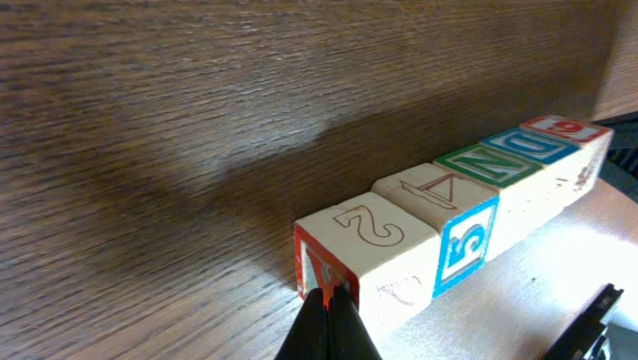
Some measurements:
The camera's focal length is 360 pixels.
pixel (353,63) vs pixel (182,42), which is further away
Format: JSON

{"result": "pixel (353,63)"}

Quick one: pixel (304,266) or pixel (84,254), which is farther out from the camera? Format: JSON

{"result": "pixel (304,266)"}

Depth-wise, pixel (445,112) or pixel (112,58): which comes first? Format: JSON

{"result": "pixel (112,58)"}

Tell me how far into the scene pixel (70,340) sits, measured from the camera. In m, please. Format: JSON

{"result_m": 0.083}

